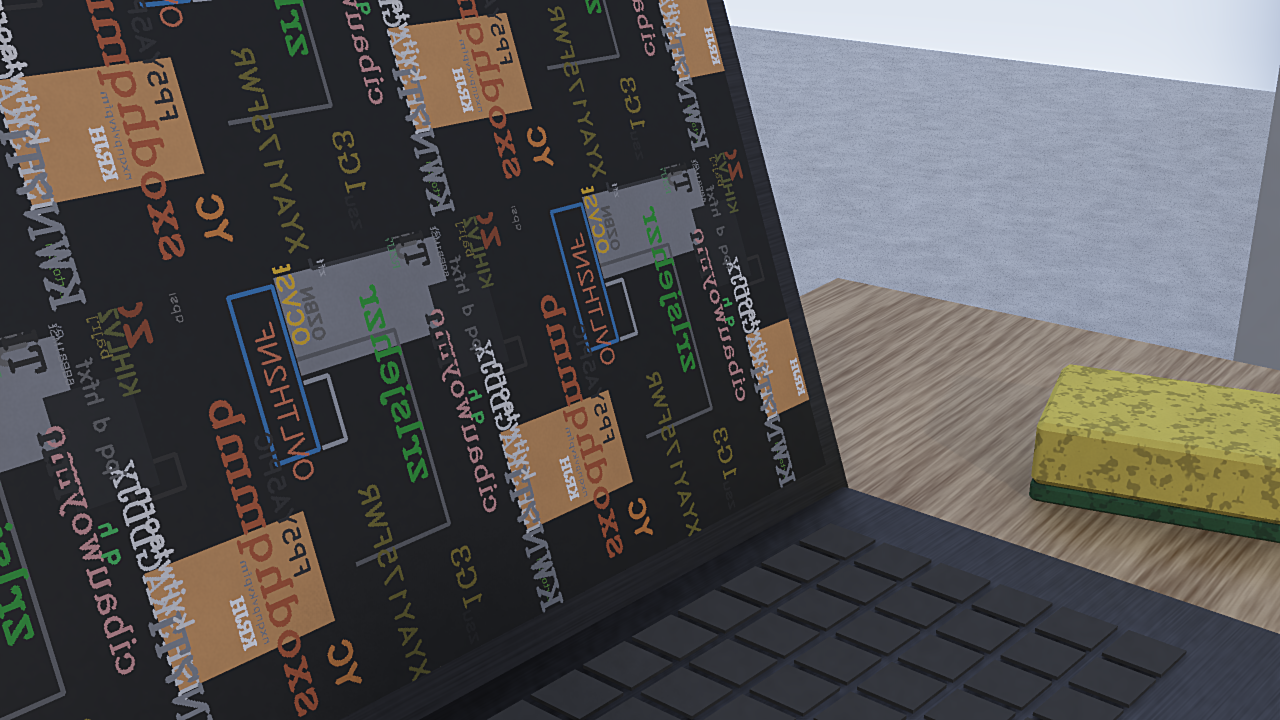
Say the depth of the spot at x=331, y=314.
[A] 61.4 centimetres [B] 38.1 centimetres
B
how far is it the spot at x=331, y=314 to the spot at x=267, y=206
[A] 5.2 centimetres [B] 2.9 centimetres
B
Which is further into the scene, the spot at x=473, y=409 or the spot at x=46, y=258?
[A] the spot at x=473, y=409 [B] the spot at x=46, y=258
A
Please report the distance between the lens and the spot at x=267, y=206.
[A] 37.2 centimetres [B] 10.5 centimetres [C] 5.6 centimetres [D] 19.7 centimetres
A
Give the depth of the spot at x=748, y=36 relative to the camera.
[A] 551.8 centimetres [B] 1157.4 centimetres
A
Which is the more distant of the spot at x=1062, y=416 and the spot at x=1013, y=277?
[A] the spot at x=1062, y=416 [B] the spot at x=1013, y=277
B
